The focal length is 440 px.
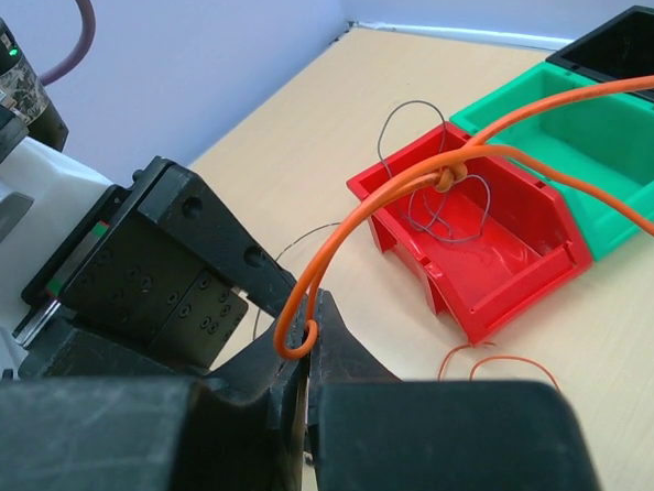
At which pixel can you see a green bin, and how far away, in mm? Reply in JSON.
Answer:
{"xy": [590, 144], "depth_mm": 426}

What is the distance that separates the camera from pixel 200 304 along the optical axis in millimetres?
167

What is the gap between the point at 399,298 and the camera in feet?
1.337

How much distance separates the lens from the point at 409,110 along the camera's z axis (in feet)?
1.902

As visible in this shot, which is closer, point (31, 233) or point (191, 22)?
point (31, 233)

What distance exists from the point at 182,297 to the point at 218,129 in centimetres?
62.5

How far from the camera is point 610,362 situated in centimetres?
31.9

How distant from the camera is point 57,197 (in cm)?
13.4

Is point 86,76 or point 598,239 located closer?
point 598,239

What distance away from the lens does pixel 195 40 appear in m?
0.648

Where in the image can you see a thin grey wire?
(450, 240)

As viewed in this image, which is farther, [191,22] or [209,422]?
[191,22]

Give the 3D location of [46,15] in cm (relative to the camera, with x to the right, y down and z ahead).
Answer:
(-33.6, -27.5, 51.7)

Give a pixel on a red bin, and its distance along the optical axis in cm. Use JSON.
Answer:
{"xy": [409, 249], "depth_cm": 34.2}

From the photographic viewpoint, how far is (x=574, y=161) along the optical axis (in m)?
0.440

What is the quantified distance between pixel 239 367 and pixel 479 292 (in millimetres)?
336

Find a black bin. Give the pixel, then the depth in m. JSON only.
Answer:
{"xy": [623, 40], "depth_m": 0.449}

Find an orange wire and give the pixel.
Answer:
(383, 199)

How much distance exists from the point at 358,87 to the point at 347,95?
0.071 feet

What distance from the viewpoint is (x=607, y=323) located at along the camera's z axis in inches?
13.26

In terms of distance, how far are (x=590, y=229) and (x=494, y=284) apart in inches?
3.46

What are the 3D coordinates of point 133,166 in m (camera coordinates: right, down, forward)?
(-0.293, -0.119, 0.657)
